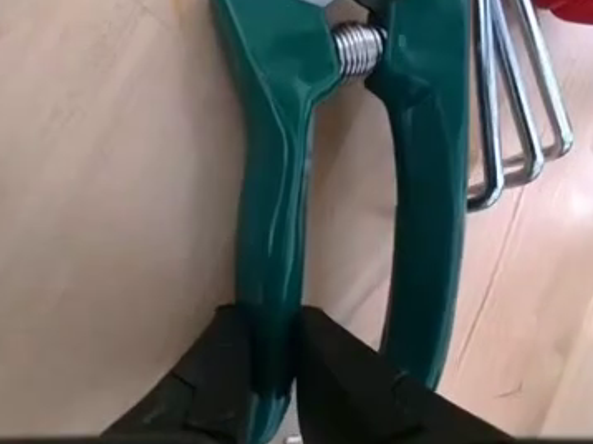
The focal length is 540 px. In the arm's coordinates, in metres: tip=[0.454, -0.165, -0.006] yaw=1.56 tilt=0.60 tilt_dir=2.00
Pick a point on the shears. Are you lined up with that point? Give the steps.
Shears: pixel (267, 299)
Spot straight below the gripper: (272, 336)
Offset right in the picture ~ -0.012 m
Offset up in the picture ~ 0.011 m
Picture right, in the arm's axes = (cos(yaw), sin(yaw)) = (cos(1.56), sin(1.56)) = (0.011, 1.000)
Picture up, in the arm's axes = (-sin(yaw), cos(yaw)) = (-1.000, 0.011)
Move = offset right * picture right + offset up * picture up = -0.012 * (0.011, 1.000) + 0.011 * (-1.000, 0.011) = (-0.011, -0.012) m
New position = tip + move = (0.454, -0.165) + (-0.011, -0.012) = (0.443, -0.177) m
Length of the move = sqrt((-0.011)**2 + (-0.012)**2) = 0.016 m
Lined up (within 0.02 m)? 0.016 < 0.02, so yes
